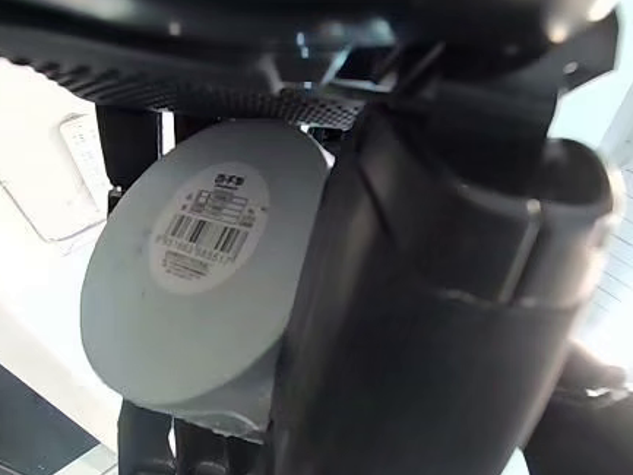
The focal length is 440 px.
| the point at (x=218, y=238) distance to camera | 9.1 cm |
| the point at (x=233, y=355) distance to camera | 7.7 cm |
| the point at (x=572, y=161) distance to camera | 5.7 cm |
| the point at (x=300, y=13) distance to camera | 4.8 cm |
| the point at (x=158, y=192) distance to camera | 10.5 cm |
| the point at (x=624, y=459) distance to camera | 9.2 cm |
